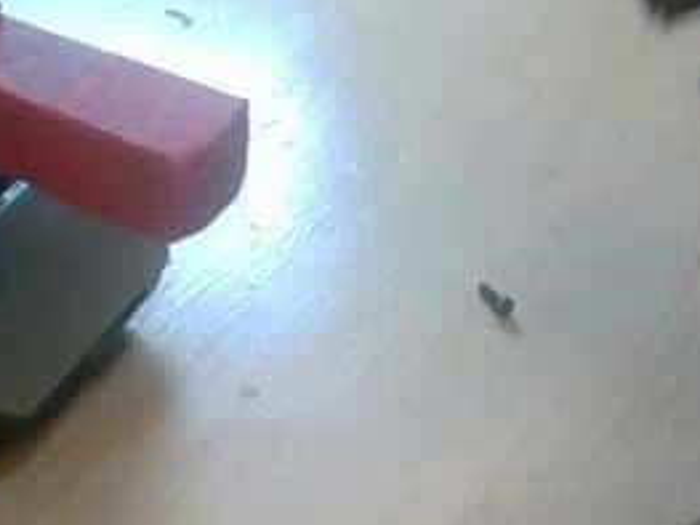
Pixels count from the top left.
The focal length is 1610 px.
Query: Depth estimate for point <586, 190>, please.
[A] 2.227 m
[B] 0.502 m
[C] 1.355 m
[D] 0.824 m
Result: [B] 0.502 m
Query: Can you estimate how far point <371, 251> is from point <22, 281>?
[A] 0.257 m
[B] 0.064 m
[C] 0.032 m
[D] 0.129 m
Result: [D] 0.129 m
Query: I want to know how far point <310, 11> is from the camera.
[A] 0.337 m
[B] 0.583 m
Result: [B] 0.583 m
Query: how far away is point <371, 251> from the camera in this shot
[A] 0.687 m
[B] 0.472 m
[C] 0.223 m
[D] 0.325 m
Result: [B] 0.472 m
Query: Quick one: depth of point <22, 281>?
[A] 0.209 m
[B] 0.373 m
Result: [B] 0.373 m
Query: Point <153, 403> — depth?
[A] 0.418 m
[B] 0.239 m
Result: [A] 0.418 m
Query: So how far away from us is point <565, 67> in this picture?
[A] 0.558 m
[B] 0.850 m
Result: [A] 0.558 m
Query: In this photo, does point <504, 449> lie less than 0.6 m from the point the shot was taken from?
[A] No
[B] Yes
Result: [B] Yes
